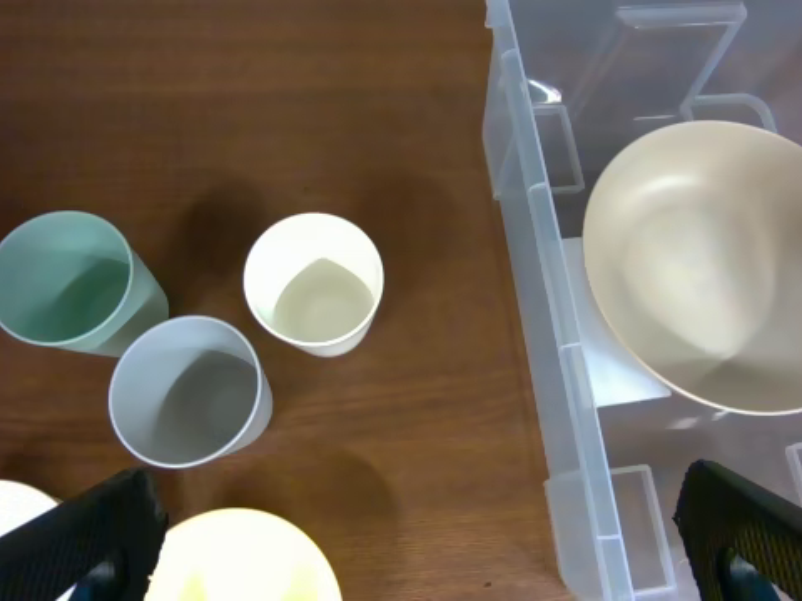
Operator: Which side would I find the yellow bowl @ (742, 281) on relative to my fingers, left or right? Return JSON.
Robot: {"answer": "right"}
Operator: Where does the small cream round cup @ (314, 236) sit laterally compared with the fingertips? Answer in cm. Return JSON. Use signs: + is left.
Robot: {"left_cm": 6.7}
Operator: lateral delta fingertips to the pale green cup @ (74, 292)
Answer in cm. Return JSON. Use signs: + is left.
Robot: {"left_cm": 22.9}
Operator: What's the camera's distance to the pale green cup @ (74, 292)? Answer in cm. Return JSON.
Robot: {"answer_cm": 34.9}
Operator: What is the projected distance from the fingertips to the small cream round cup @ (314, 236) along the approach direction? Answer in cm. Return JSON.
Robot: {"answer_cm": 24.0}
